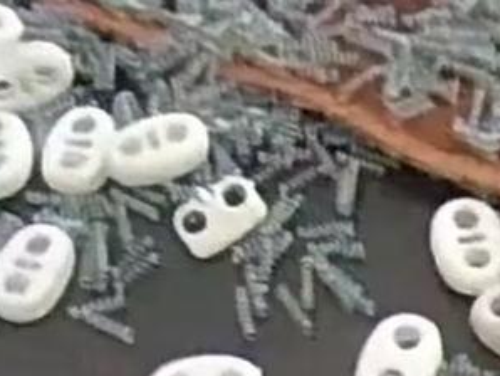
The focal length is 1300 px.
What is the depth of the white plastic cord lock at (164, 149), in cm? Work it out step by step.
Edges: (106, 161), (210, 140)
Physical span ≈ 2.3 cm
Span in the image = √((210 − 106)² + (161 − 140)²) = 106 px
Depth = focal length × physical span / span in the image = 1300 × 2.3 / 106 = 28.2 cm
